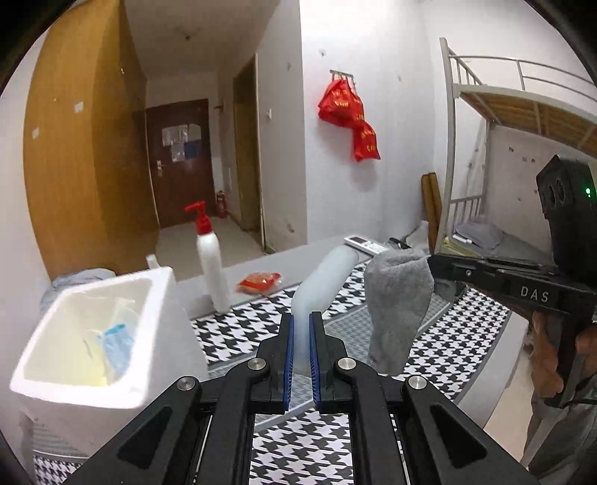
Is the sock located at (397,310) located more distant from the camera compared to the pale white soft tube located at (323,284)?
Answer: Yes.
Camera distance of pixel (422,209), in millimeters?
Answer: About 2185 millimeters.
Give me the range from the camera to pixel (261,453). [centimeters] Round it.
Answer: About 18 centimeters.
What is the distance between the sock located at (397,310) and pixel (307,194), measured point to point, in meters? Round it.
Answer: About 1.35 meters.
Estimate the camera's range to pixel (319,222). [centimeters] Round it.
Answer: About 157 centimeters.
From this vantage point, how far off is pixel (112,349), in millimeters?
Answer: About 148 millimeters.
